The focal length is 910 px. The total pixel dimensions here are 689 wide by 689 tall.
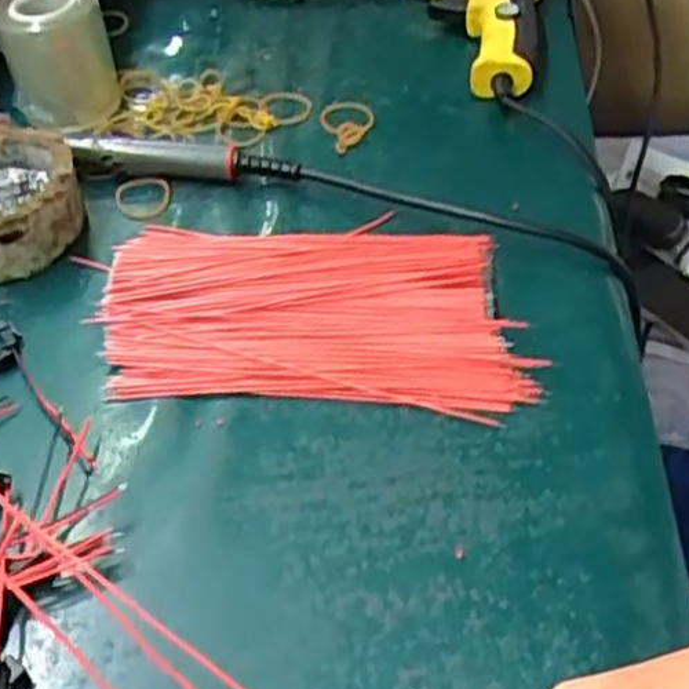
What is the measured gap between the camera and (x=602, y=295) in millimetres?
437

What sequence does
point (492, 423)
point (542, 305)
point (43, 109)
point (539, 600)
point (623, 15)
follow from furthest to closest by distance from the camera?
point (623, 15)
point (43, 109)
point (542, 305)
point (492, 423)
point (539, 600)

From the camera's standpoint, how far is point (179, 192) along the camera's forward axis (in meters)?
0.499

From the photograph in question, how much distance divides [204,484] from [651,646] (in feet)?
0.579

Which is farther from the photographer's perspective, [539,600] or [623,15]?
[623,15]

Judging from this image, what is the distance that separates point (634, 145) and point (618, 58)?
11.7 centimetres

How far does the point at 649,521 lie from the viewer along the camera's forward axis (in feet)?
1.157

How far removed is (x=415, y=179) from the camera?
513 mm

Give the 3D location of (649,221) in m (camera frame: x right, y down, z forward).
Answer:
(0.329, -0.132, 1.019)

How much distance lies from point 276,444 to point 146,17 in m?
0.391

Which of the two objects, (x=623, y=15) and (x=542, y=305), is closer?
(x=542, y=305)

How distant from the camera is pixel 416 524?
1.162 feet

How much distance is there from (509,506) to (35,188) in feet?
0.952

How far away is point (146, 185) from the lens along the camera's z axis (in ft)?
1.659

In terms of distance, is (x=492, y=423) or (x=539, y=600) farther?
(x=492, y=423)

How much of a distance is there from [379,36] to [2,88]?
0.243 meters

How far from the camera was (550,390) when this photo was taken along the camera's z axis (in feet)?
1.300

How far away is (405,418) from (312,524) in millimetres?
66

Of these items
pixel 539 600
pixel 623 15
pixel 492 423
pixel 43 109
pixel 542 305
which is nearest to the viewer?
pixel 539 600

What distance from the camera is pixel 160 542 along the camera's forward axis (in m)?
0.348

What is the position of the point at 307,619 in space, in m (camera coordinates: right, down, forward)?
(-0.013, 0.100, 0.327)

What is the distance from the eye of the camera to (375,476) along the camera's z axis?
0.370 meters

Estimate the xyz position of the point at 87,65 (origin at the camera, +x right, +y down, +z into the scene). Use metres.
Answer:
(-0.155, -0.167, 0.551)
